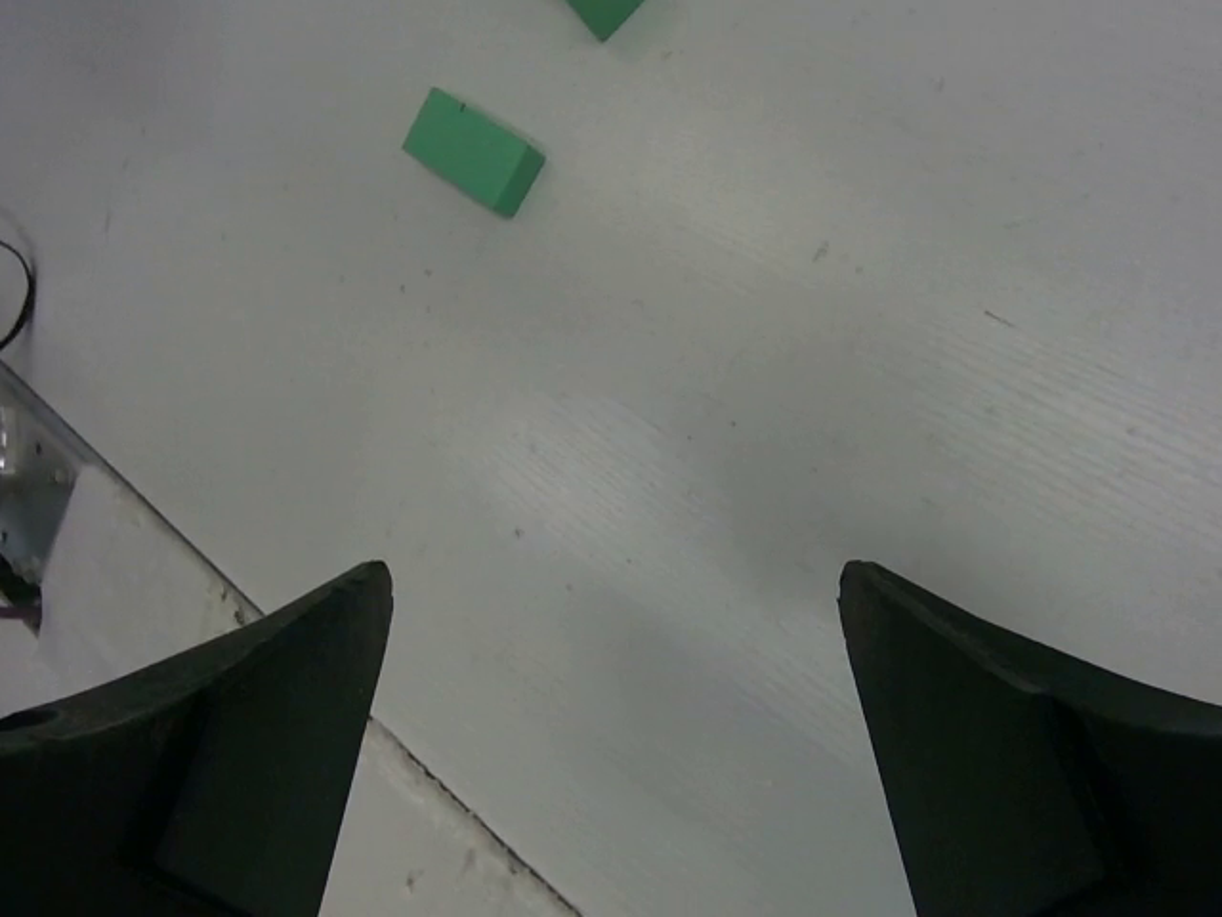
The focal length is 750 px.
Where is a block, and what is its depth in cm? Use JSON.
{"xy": [472, 151], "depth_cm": 30.4}
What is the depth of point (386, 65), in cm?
34.0
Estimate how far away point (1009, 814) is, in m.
0.09
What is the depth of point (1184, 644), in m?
0.22
